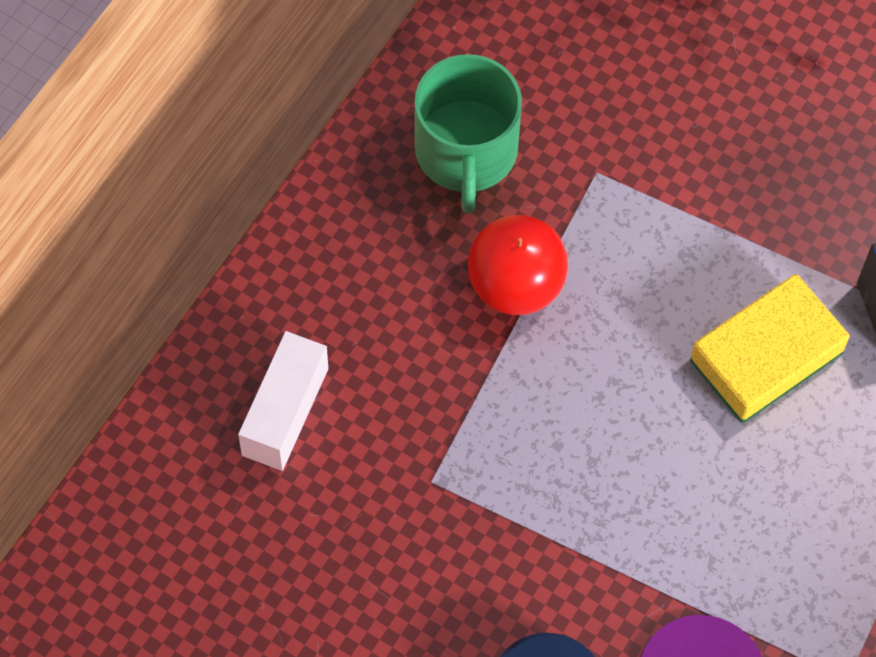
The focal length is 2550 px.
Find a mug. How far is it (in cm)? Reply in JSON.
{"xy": [467, 124], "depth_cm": 207.3}
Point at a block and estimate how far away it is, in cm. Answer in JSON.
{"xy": [283, 401], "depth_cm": 193.0}
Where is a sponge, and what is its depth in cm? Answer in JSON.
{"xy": [769, 348], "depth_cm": 196.1}
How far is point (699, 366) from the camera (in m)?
1.981
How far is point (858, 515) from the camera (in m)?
1.945
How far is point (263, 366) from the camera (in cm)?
199.0
